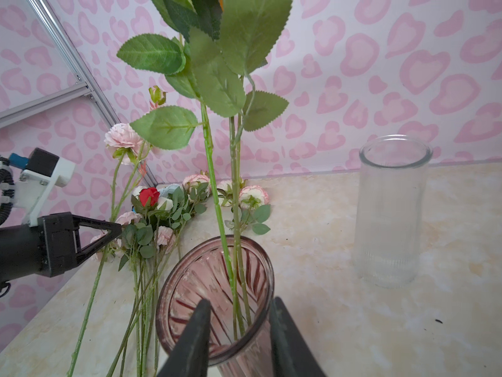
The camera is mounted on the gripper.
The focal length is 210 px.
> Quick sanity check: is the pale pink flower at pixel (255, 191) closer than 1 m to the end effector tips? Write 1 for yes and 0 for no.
1
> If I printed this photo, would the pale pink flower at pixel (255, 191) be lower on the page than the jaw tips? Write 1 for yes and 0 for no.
0.
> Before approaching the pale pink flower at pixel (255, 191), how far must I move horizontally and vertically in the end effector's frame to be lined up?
4.9 cm to the right; 15.6 cm down.
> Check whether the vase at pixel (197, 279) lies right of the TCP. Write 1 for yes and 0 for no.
0
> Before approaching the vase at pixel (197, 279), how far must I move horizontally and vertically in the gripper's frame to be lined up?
3.6 cm to the left; 6.9 cm down.
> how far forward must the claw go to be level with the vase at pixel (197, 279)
Approximately 7.7 cm.
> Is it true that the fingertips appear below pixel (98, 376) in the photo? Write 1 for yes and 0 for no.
0.
